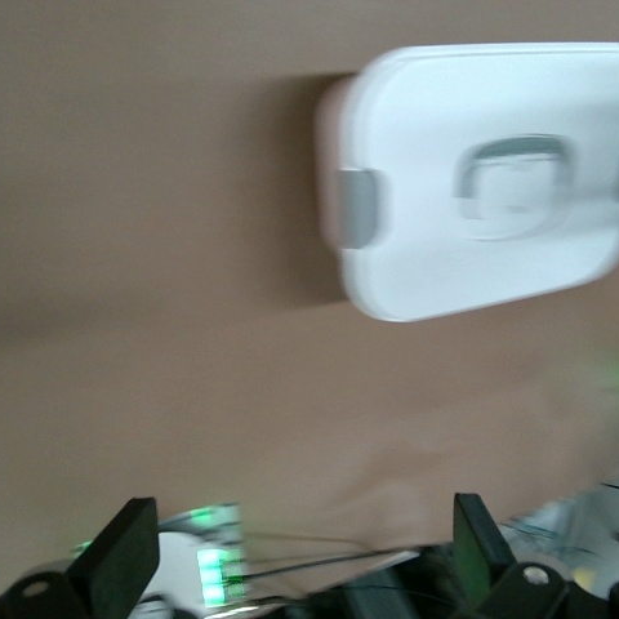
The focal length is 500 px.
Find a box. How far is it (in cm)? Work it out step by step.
Position in the image: (504, 277)
Opposite edges: (488, 44), (499, 303)
Size in pixels = sqrt((499 - 488)**2 + (303 - 44)**2) = 259 px
Actual size ~ 24.4 cm
Depth = focal length * actual size / size in pixels = 500 * 24.4 / 259 = 47.1 cm
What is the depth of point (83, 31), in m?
0.421
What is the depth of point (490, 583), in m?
0.113
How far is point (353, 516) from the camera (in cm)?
81.7
